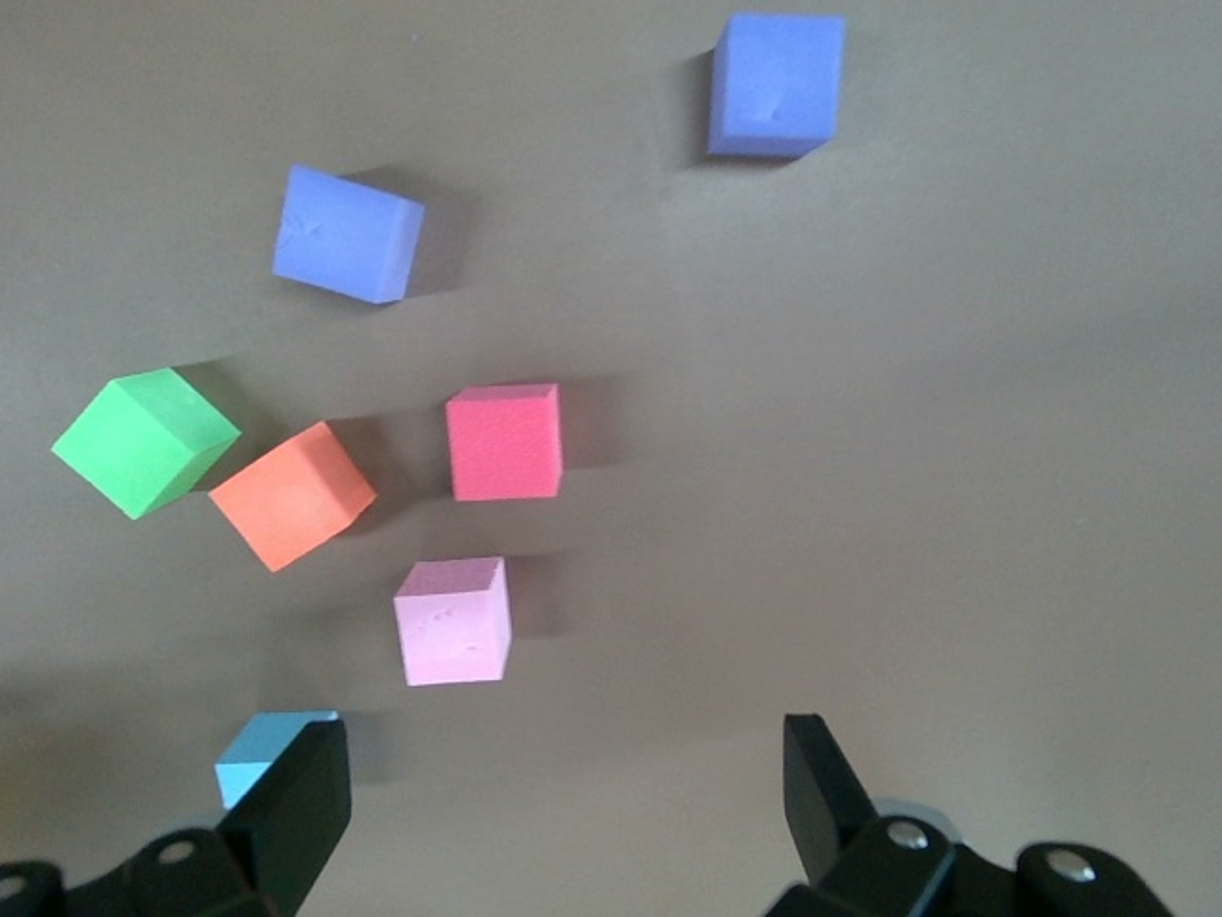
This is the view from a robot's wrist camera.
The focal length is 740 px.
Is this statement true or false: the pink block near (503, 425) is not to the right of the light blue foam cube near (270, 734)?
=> False
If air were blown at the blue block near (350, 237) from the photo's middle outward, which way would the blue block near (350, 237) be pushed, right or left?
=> Left
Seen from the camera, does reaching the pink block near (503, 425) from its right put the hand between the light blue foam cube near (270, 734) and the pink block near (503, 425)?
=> No
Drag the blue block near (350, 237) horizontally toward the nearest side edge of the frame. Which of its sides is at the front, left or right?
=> Left
